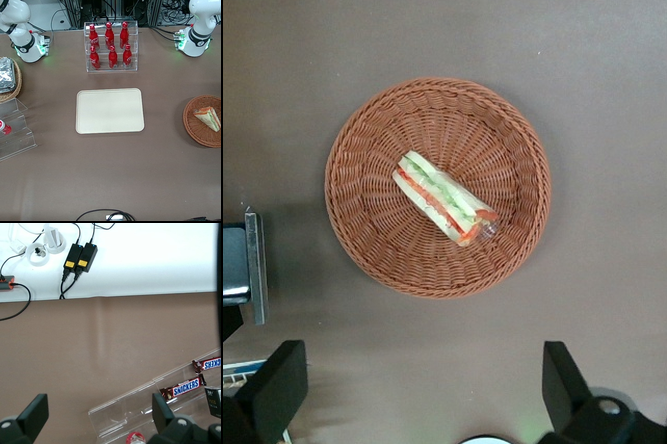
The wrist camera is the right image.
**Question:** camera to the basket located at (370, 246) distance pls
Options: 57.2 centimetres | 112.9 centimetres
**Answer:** 57.2 centimetres

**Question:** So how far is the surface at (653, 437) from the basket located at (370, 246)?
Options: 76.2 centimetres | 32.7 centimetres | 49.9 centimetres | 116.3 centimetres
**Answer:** 49.9 centimetres

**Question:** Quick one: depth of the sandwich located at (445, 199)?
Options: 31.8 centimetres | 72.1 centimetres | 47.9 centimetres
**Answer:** 47.9 centimetres

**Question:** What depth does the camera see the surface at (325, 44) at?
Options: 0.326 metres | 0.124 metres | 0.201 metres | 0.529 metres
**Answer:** 0.529 metres

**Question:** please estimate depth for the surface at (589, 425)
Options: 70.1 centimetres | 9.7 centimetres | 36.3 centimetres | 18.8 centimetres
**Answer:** 9.7 centimetres

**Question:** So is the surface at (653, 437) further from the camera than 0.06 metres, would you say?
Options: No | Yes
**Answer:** Yes

